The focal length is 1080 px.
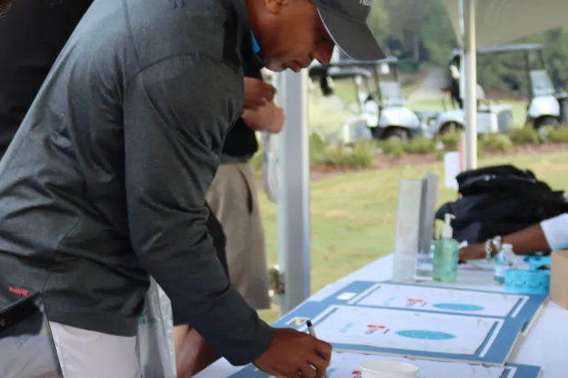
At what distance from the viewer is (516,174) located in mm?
3914

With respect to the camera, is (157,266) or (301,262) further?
(301,262)

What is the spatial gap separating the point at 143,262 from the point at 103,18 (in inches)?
17.8

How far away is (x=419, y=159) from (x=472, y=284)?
968 centimetres

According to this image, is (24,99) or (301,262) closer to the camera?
(24,99)

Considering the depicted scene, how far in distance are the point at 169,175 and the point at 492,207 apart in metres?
1.98

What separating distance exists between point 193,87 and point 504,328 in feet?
3.43

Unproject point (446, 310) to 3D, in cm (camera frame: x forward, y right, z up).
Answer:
(269, 40, -30)

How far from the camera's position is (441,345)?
7.50 ft

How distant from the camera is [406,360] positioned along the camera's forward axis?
2.12m

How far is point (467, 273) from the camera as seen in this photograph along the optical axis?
3280 millimetres

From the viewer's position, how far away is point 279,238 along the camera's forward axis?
12.9ft

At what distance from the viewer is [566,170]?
12543mm

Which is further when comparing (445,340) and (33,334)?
(445,340)

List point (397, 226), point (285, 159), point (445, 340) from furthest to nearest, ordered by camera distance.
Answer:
1. point (285, 159)
2. point (397, 226)
3. point (445, 340)

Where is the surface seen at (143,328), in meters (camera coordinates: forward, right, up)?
(2.19, -0.29, -0.28)

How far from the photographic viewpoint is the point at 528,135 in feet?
42.2

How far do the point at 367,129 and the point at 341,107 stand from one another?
49 cm

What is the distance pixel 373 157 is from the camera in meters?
12.7

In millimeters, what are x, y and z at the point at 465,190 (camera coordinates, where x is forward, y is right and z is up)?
(3737, 611, -4)

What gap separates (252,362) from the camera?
6.25 feet

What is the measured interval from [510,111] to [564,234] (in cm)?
938

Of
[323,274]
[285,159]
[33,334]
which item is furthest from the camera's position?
[323,274]
